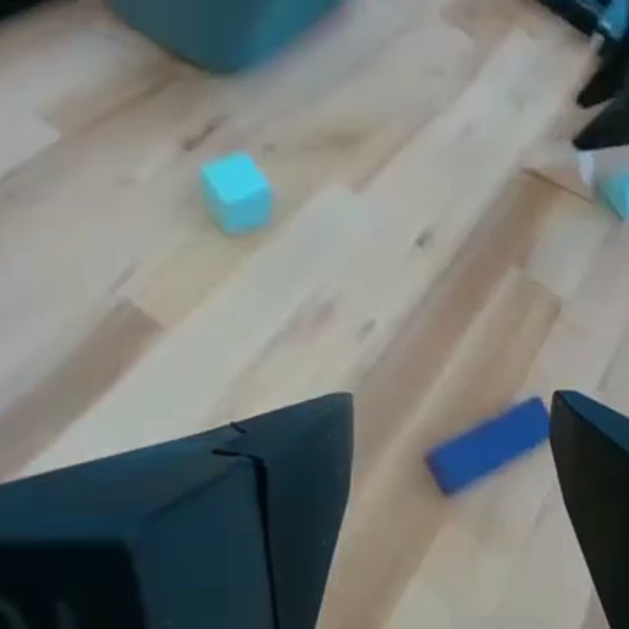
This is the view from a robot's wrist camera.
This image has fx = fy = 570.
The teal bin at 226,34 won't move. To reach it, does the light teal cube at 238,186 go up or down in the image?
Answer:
up
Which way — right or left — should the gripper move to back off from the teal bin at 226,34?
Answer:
right
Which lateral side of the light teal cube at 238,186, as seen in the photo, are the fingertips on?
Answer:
right
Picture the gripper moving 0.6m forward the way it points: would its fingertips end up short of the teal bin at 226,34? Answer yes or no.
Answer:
no
